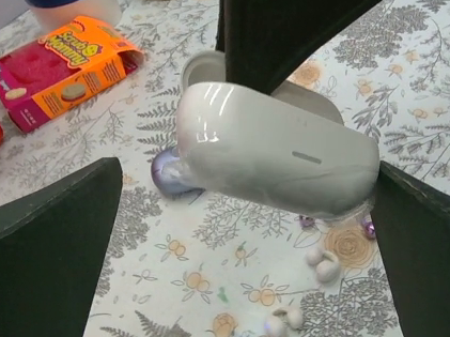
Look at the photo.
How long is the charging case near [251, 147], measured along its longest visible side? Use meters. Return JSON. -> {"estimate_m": 0.062}
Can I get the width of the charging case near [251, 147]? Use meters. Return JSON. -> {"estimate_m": 0.029}
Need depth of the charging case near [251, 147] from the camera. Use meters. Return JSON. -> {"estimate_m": 0.110}
